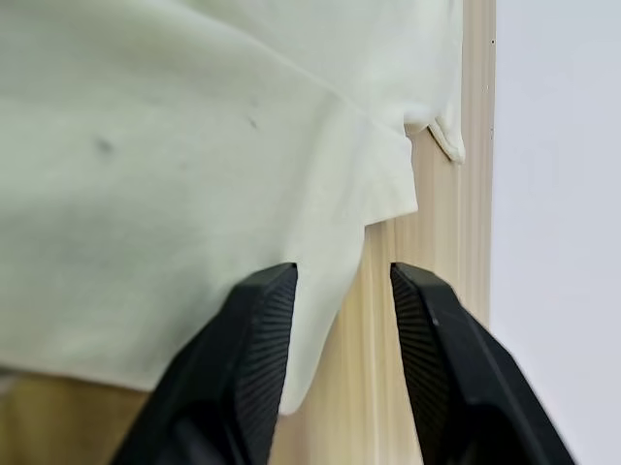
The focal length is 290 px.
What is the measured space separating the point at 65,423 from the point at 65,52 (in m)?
0.10

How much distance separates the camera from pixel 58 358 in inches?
3.05

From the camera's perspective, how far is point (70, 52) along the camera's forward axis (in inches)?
2.88

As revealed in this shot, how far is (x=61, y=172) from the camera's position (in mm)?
74

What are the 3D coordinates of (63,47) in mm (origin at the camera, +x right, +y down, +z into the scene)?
(-63, -50, 72)

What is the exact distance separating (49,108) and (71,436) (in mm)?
86

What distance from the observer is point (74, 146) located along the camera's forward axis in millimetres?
76

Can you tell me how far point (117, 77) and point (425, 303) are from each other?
3.94 inches

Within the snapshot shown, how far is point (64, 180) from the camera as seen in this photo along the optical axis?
0.07m

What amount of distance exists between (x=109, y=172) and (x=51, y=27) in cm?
3.5

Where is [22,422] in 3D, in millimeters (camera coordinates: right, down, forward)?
(-83, 50, 81)

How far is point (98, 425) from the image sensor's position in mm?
82

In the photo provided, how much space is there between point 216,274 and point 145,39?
6.8 centimetres

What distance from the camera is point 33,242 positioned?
73mm

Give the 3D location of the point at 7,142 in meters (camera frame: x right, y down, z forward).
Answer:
(-0.075, -0.026, 0.070)

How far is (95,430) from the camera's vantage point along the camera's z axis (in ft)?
0.27

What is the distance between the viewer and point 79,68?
2.98 inches

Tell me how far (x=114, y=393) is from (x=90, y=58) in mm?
91
